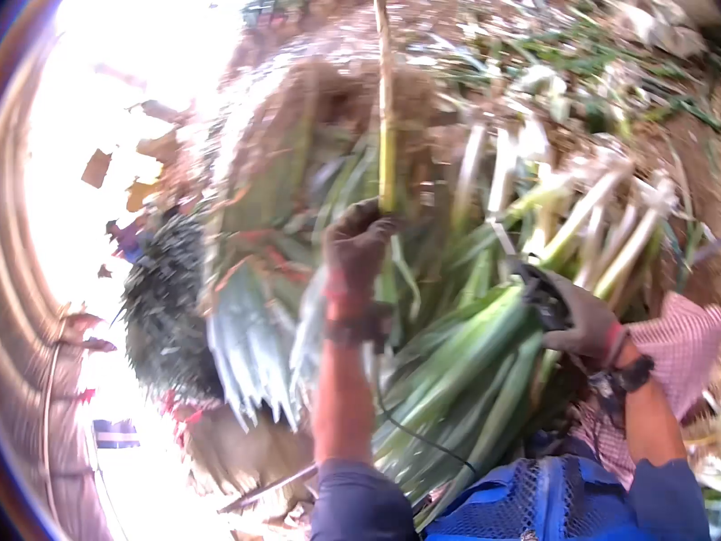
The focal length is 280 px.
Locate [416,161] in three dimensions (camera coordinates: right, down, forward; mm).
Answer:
(130, -261, 614)

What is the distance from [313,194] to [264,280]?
8.11 inches

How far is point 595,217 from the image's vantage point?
1.189 feet

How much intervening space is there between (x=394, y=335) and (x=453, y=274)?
16.2cm

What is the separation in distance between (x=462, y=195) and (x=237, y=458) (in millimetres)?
1214

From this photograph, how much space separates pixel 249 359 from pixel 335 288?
18.07 inches

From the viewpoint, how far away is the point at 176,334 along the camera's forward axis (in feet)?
3.738

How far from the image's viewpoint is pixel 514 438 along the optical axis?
0.301 meters

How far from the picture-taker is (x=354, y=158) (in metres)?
0.527

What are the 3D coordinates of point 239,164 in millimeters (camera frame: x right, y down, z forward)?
(-289, -246, 571)

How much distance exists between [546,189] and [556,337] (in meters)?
0.293

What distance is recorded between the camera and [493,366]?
14.21 inches

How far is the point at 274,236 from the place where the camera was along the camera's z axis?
0.551 meters

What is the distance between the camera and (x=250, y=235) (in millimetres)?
554

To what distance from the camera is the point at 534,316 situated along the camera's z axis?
1.163ft

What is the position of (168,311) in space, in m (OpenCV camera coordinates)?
(-1.003, 0.200, 1.162)

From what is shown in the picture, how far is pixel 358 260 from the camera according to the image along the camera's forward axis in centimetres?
30.5
